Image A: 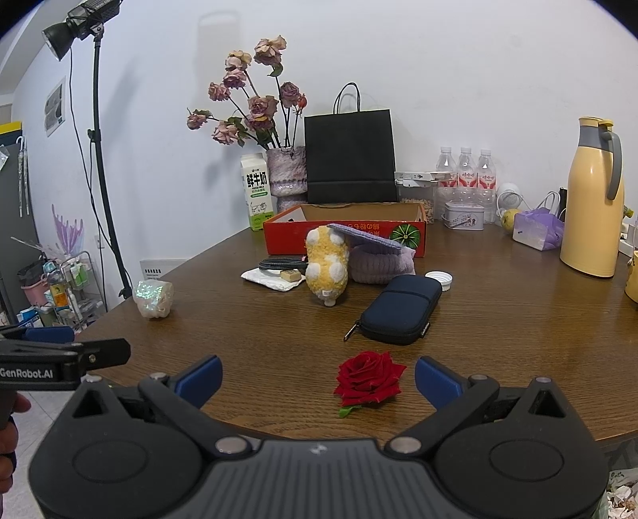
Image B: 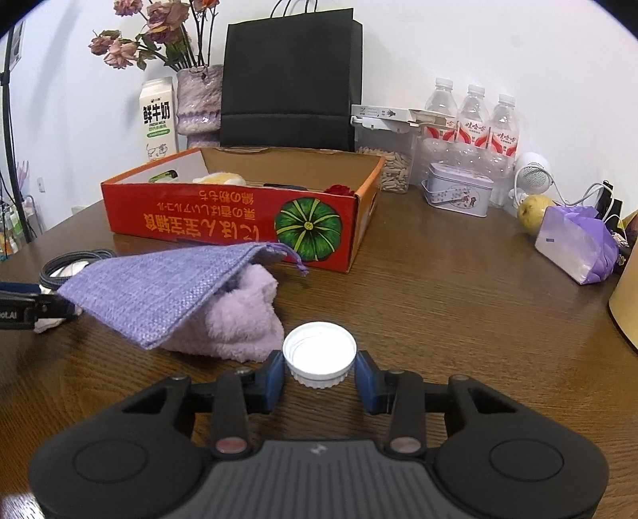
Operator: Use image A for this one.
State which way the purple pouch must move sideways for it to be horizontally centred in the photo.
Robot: left
